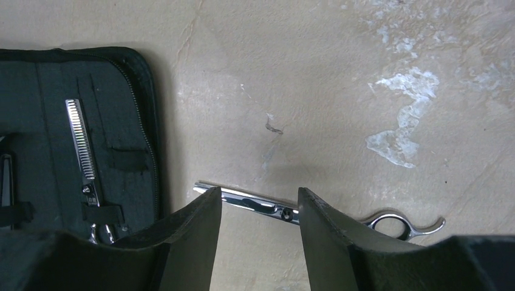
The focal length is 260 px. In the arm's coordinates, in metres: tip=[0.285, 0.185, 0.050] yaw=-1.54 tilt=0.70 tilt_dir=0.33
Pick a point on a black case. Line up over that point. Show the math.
Black case: pixel (101, 76)
Where the gripper would land: (272, 178)
Offset right in the picture ≈ -0.124 m
Offset up in the picture ≈ 0.072 m
Picture right, in the arm's axes = (cos(yaw), sin(yaw)) = (cos(-1.54), sin(-1.54)) = (0.031, -1.000)
Picture up, in the arm's axes = (-sin(yaw), cos(yaw)) = (1.000, 0.031)
Move = offset right · picture right + offset up · picture up = -0.124 · (0.031, -1.000) + 0.072 · (1.000, 0.031) = (0.068, 0.126) m
New position = tip + move = (0.285, 0.185) + (0.068, 0.126) = (0.353, 0.311) m
Distance to move = √(0.068² + 0.126²) = 0.143 m
Lined up before the move (within 0.02 m)? 0.143 ≥ 0.02, so no
